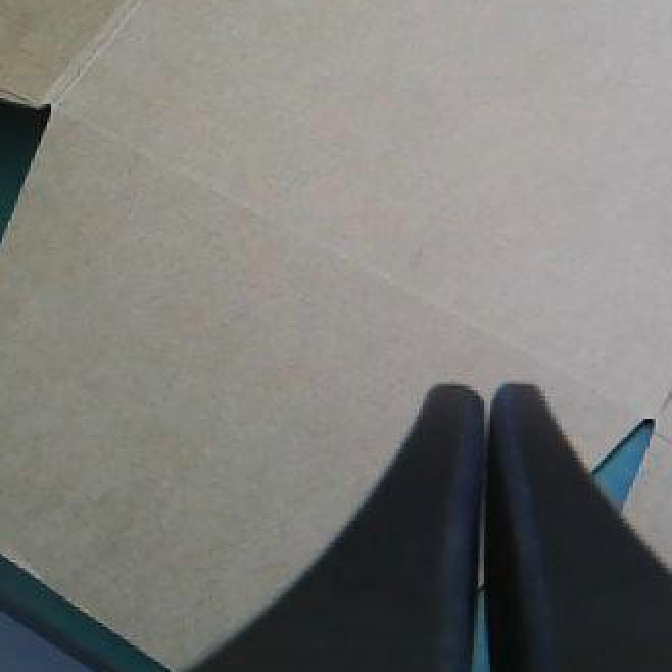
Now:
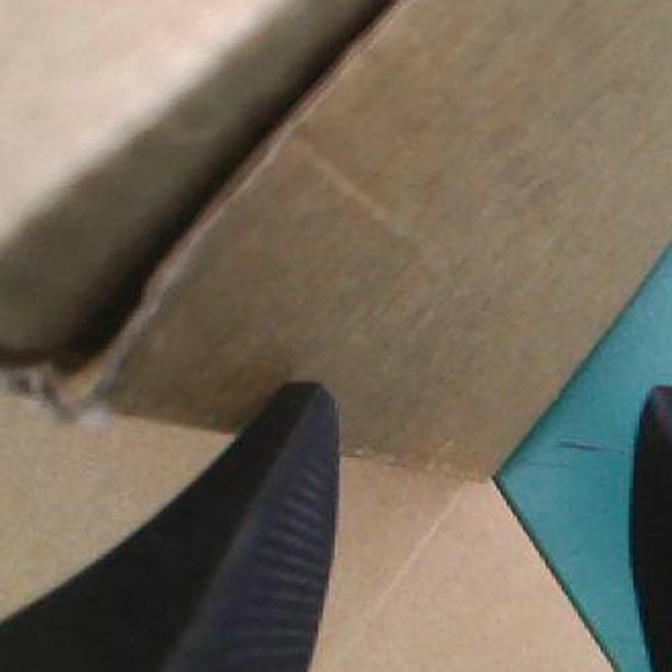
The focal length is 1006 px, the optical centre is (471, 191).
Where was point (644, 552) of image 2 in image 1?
on the gripper
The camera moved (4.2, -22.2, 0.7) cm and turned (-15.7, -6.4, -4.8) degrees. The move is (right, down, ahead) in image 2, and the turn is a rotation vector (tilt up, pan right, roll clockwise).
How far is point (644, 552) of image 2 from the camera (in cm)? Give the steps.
In image 1: it moves with the camera, so can't triangulate
Depth ≈ 11.2 cm
